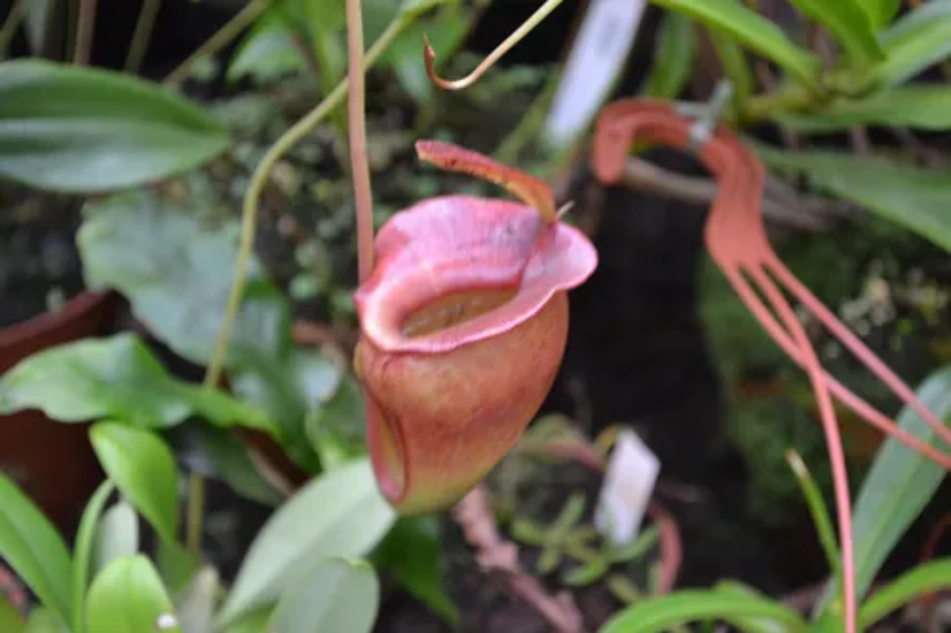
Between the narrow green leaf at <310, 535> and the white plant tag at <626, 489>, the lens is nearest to the narrow green leaf.
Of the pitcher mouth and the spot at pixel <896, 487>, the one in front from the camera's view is the pitcher mouth.
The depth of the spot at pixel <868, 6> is 47.5 cm.
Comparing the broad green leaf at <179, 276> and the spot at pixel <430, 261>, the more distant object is the broad green leaf at <179, 276>.
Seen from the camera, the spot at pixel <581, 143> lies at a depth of 67.6 cm.
